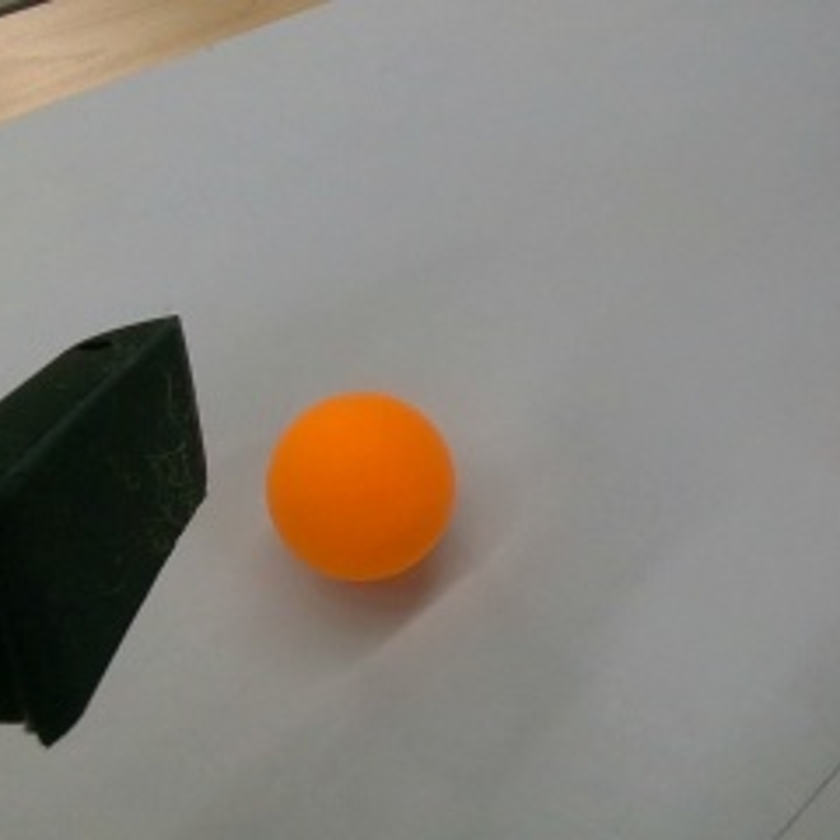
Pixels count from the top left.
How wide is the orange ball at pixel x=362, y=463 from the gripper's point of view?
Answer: about 3.7 cm
